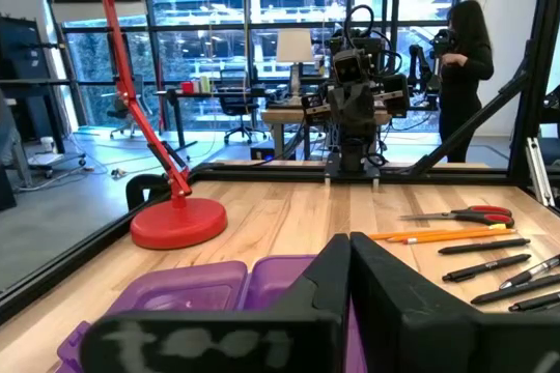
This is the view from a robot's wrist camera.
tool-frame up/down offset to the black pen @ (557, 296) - 18 cm down
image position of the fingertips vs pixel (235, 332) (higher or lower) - higher
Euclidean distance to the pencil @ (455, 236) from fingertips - 45 cm
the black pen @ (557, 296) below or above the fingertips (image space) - below
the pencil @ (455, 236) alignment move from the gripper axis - 19 cm right and 19 cm down
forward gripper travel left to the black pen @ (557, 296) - 21 cm
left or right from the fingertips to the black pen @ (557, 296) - right
